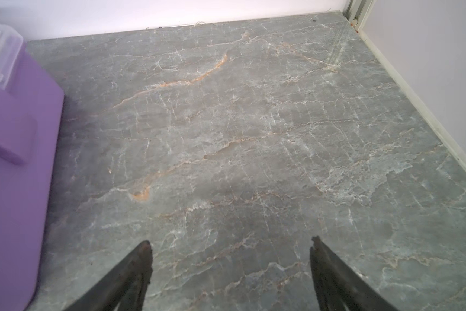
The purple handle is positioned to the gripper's left.
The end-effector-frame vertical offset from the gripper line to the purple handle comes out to 4 cm up.
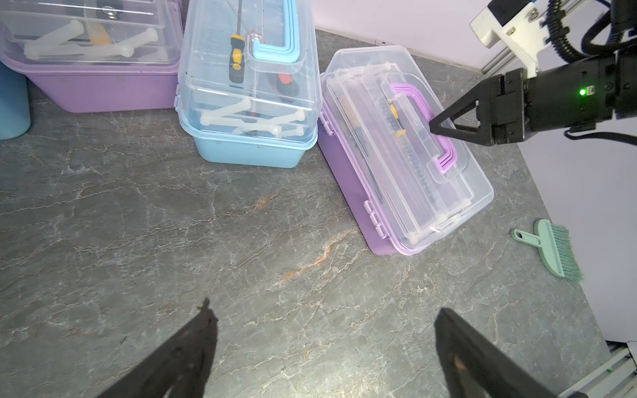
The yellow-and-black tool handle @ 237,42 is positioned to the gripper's left.
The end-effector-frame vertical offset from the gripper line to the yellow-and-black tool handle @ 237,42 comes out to 12 cm up.
